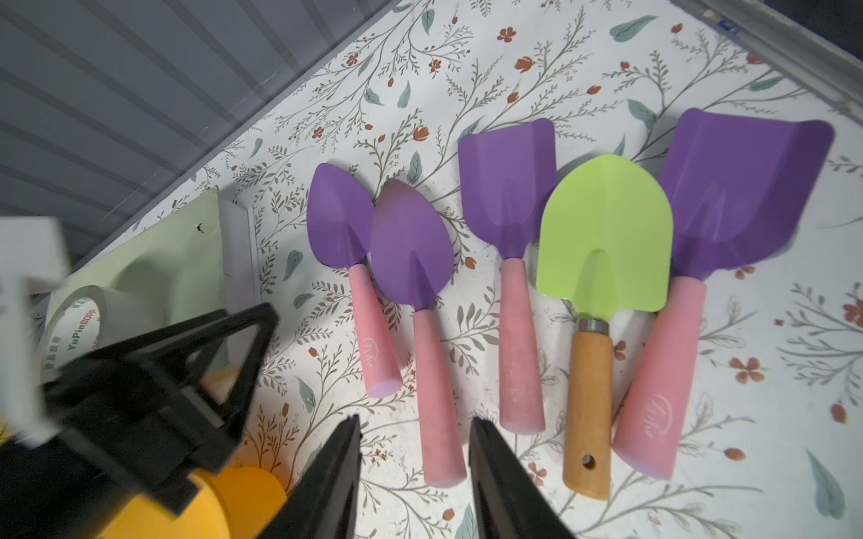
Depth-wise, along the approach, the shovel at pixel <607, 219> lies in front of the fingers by 5.2 in.
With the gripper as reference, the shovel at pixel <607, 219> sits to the right.
